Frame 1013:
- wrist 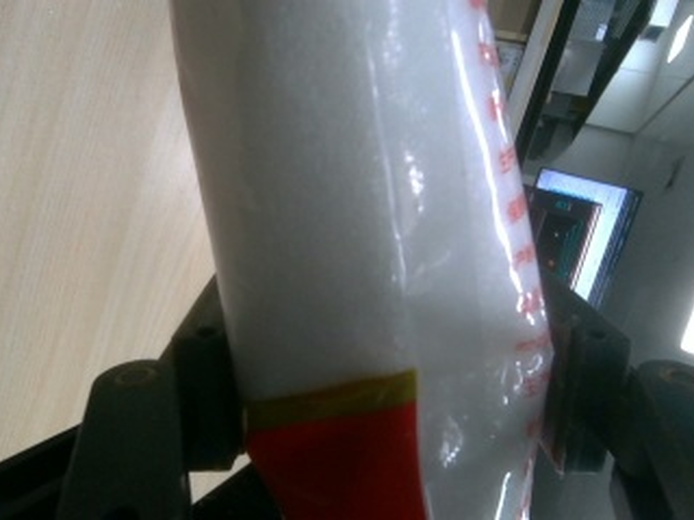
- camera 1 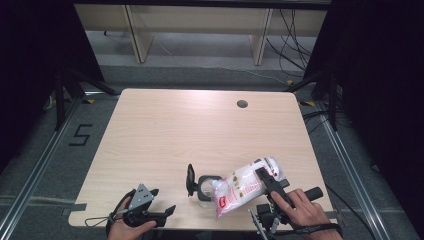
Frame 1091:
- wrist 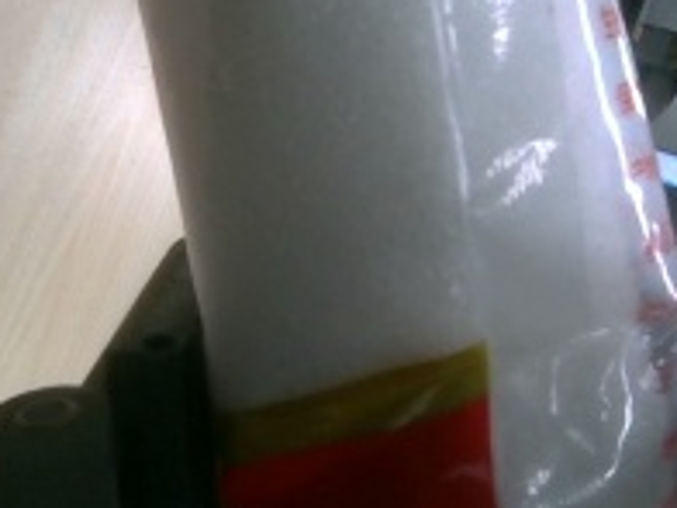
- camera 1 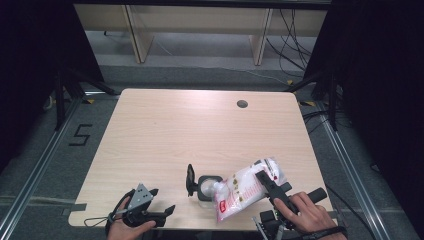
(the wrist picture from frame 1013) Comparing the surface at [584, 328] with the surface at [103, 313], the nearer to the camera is the surface at [584, 328].
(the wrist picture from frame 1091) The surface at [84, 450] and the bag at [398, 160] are 37 millimeters apart.
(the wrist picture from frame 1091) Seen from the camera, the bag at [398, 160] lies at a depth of 70 millimeters.
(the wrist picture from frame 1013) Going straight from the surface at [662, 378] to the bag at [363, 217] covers 49 millimeters.
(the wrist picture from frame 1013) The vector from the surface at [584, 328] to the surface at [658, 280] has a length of 4343 millimeters.
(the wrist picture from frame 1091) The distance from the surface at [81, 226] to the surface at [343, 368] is 273 millimeters.
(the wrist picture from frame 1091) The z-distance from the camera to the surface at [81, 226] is 323 millimeters.
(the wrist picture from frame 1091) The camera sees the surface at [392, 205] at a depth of 71 millimeters.
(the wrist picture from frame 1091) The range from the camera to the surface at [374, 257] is 72 millimeters.
